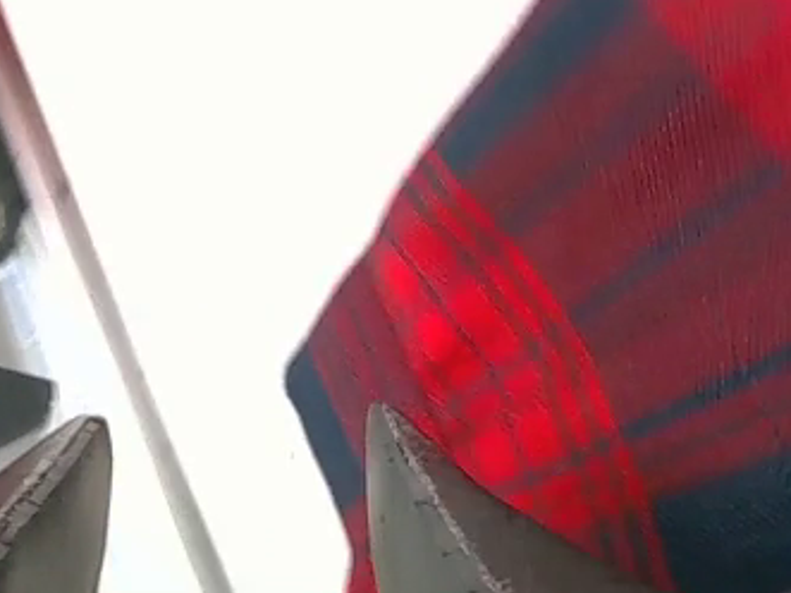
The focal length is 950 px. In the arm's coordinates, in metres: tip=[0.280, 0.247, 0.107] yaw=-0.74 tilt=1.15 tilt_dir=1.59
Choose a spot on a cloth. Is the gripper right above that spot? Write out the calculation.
Cloth: pixel (691, 285)
Spot straight below the gripper: (562, 378)
Error right in the image ≈ 0.029 m
Error up in the image ≈ 0.022 m
Image right, in the arm's axes = (cos(yaw), sin(yaw)) = (cos(-0.74), sin(-0.74)) = (0.738, -0.674)
Image up, in the arm's axes = (-sin(yaw), cos(yaw)) = (0.674, 0.738)
Move = error right · image right + error up · image up = 0.029 · (0.738, -0.674) + 0.022 · (0.674, 0.738) = (0.036, -0.003) m
New position = tip + move = (0.280, 0.247) + (0.036, -0.003) = (0.316, 0.244) m
Distance to move = √(0.036² + (-0.003)²) = 0.036 m
Lined up (within 0.02 m)? 0.036 ≥ 0.02, so no
